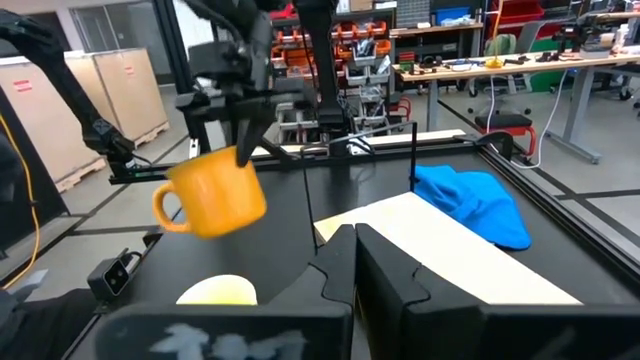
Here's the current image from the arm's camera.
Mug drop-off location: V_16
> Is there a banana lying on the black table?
No
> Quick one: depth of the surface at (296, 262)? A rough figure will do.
I'd say 0.5 metres.
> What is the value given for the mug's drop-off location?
The mug's drop-off location is V_16.
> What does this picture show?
A robot workspace in a workshop, where a robot arm holds an orange mug above a black table with a blue cloth item and a pale board on it.
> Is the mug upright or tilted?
Tilted
